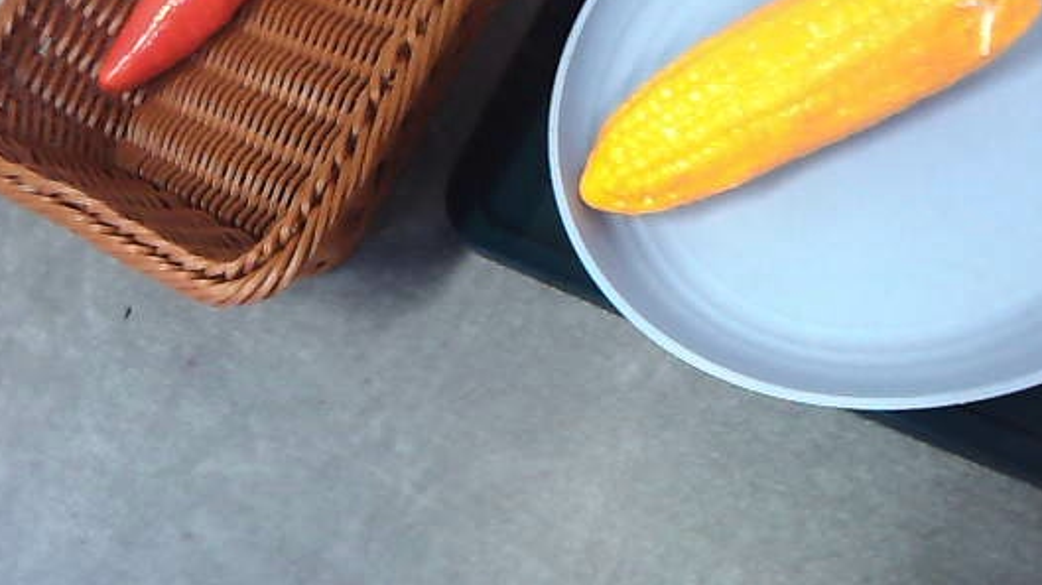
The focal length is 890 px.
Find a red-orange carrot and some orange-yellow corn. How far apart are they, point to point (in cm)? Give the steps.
Red-orange carrot: at (186, 2), depth ≈ 34.7 cm
Orange-yellow corn: at (820, 71), depth ≈ 24.2 cm
Gap across the image ≈ 22.0 cm
Depth gap = 34.7 − 24.2 = 10.5 cm
Distance = √(gap across the image² + depth gap²) = √(22.0² + 10.5²) = 24.4 cm
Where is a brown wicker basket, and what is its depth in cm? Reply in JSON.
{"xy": [257, 140], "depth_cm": 34.6}
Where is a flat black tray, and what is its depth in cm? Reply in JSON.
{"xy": [511, 188], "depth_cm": 31.4}
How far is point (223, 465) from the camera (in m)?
0.328
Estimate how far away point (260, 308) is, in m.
0.342
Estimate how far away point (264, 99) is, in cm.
35.0
